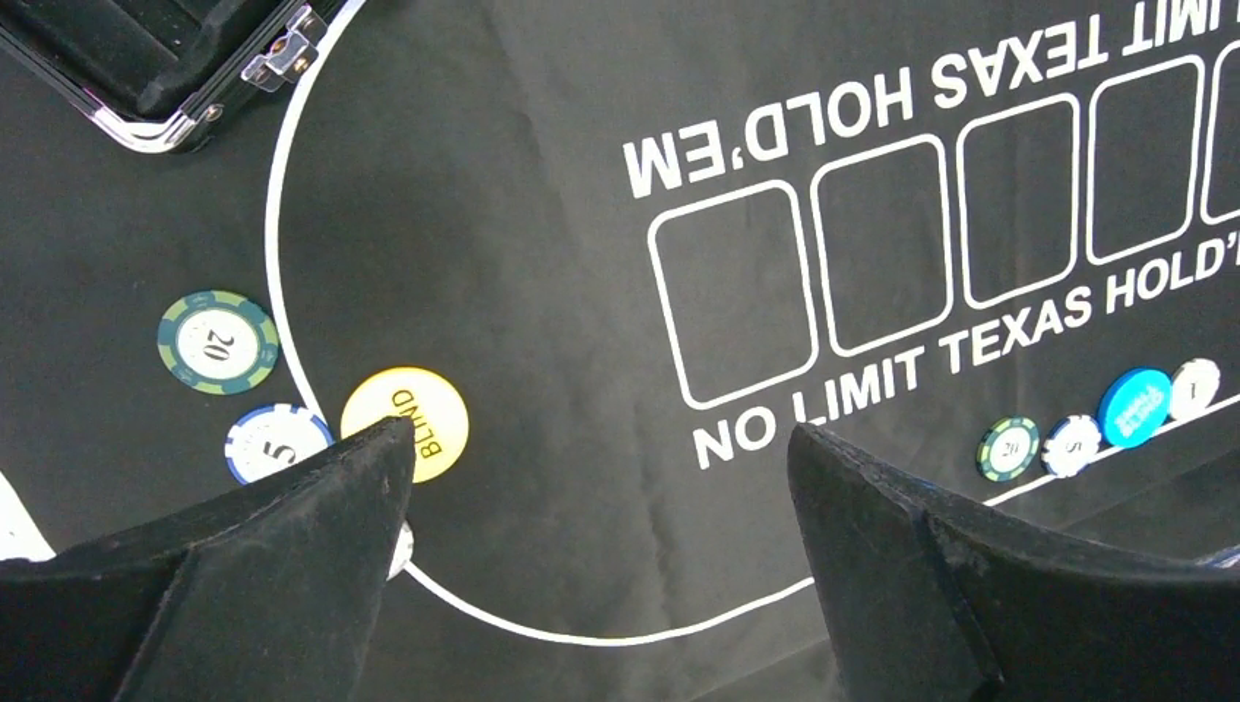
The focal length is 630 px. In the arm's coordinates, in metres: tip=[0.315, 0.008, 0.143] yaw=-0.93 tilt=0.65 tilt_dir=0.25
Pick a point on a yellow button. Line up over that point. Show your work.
Yellow button: pixel (411, 394)
Going straight down, the gripper lands at: (519, 319)
Offset right in the picture ≈ -0.046 m
Offset up in the picture ≈ -0.028 m
Picture right, in the arm's axes = (cos(yaw), sin(yaw)) = (cos(-0.93), sin(-0.93)) = (0.598, -0.802)
Picture up, in the arm's axes = (-sin(yaw), cos(yaw)) = (0.802, 0.598)
Move = offset right × picture right + offset up × picture up = -0.046 × (0.598, -0.802) + (-0.028) × (0.802, 0.598) = (-0.050, 0.020) m
Target = tip + move = (0.315, 0.008) + (-0.050, 0.020) = (0.265, 0.028) m
Distance to move = √((-0.050)² + 0.020²) = 0.054 m
Lined up to begin with (within 0.02 m)? 0.054 ≥ 0.02, so no
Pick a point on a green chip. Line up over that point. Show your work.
Green chip: pixel (217, 329)
Going straight down, the gripper lands at: (519, 319)
Offset right in the picture ≈ -0.113 m
Offset up in the picture ≈ 0.003 m
Picture right, in the arm's axes = (cos(yaw), sin(yaw)) = (cos(-0.93), sin(-0.93)) = (0.598, -0.802)
Picture up, in the arm's axes = (-sin(yaw), cos(yaw)) = (0.802, 0.598)
Move = offset right × picture right + offset up × picture up = -0.113 × (0.598, -0.802) + 0.003 × (0.802, 0.598) = (-0.065, 0.092) m
Target = tip + move = (0.315, 0.008) + (-0.065, 0.092) = (0.250, 0.100) m
Distance to move = √((-0.065)² + 0.092²) = 0.113 m
Lined up to begin with (within 0.02 m)? 0.113 ≥ 0.02, so no
